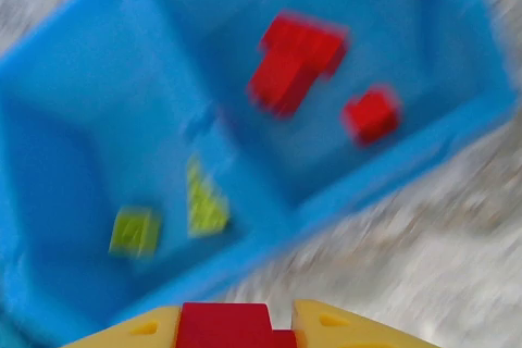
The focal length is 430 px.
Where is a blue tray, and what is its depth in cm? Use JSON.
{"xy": [84, 125], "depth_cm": 42.7}
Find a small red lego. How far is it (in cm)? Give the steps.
Pixel: (372, 115)
Edges: (348, 128), (396, 101)
Size in pixels = √((396 - 348)² + (128 - 101)²) = 55 px
Physical size ≈ 3.5 cm
Distance = focal length · physical size / size in pixels = 430 · 3.5 / 55 = 27.4 cm
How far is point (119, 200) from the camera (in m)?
0.39
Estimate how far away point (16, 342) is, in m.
0.35
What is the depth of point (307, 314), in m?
0.08
